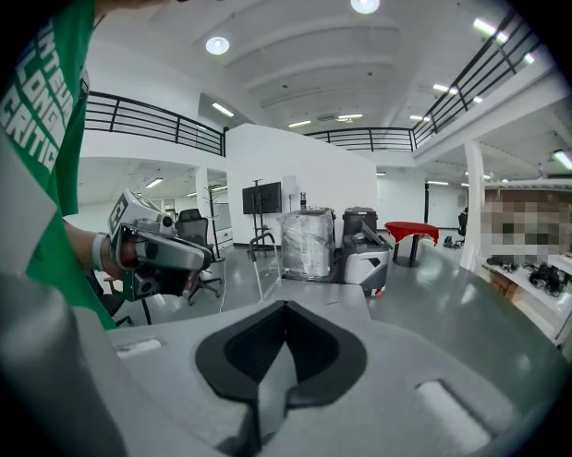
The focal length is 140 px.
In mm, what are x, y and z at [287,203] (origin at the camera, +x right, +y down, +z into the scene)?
(41, -554, 3076)

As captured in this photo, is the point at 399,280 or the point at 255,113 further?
the point at 255,113

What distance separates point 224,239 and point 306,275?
3538mm

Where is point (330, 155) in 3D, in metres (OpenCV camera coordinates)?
(0.933, -1.550, 2.708)

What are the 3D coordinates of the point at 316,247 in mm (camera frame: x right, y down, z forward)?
(361, 229, 1621)

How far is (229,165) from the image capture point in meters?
3.709

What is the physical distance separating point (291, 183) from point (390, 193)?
420.5 cm

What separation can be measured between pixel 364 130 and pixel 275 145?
9.956ft

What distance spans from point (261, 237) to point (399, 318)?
165.2cm

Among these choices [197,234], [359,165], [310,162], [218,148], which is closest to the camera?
[197,234]

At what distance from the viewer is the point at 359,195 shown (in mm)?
2645

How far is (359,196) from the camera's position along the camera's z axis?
2654 mm

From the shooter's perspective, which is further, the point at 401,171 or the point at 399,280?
the point at 401,171

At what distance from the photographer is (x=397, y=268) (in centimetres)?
201.2

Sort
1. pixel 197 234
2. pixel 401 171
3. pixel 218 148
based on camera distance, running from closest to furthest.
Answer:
pixel 197 234 → pixel 218 148 → pixel 401 171

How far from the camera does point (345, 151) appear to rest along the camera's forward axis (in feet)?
8.524

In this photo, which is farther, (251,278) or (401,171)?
(401,171)

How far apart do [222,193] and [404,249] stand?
23.260 feet

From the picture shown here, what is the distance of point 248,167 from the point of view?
3472 millimetres

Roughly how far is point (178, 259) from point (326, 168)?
10.193 feet

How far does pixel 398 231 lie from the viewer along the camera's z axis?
1.925 metres

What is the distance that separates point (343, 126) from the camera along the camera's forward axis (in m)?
5.993

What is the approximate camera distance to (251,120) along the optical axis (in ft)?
15.918
